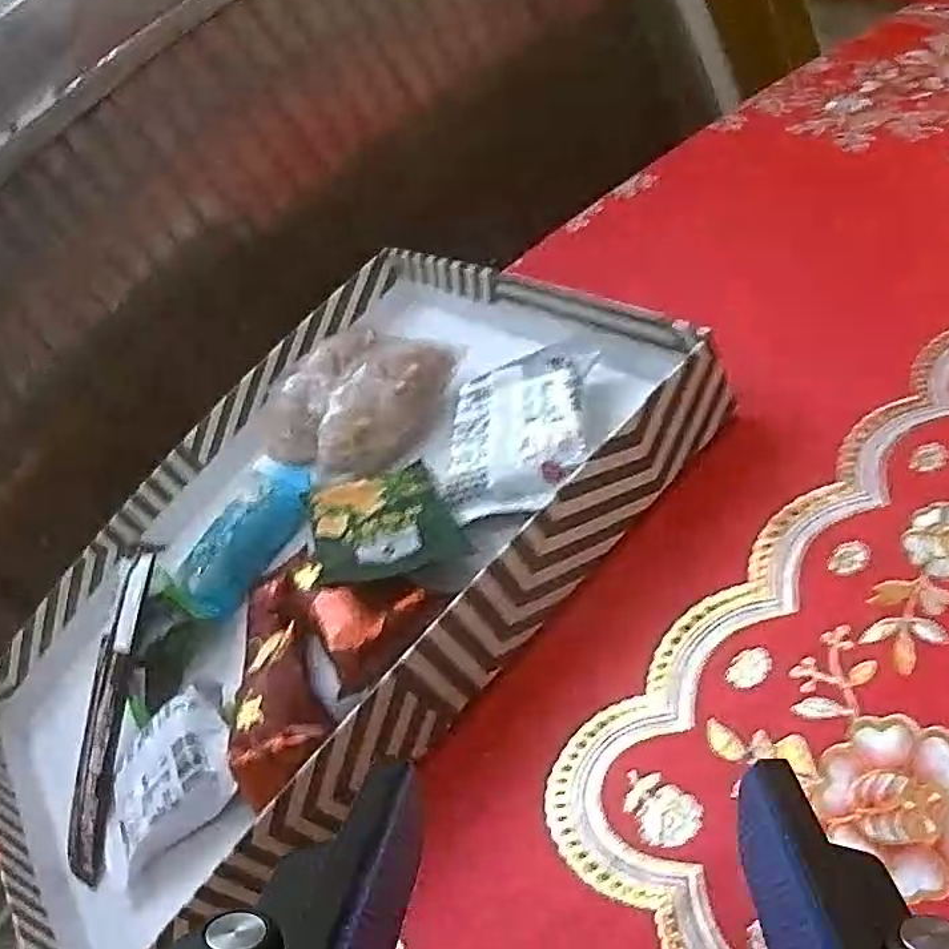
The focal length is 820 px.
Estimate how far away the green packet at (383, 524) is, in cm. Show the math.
Actual span ≈ 4.8 cm
Edge pixels: (314, 542), (447, 508)
Span in the image = sqrt((447 - 314)^2 + (542 - 508)^2) = 137 px
Distance from the camera = focal length * actual span / span in the image = 820 * 4.8 / 137 = 28.7 cm
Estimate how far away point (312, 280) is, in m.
0.54
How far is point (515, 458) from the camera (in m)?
0.28
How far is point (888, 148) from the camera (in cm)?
34.3
